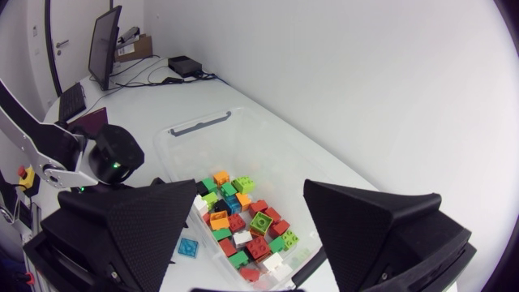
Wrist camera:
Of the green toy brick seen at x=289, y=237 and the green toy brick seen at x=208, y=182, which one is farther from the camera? the green toy brick seen at x=208, y=182
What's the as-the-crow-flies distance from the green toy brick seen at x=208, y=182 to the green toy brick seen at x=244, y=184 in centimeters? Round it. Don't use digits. eight centimetres
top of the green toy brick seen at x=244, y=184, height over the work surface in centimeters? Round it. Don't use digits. five centimetres
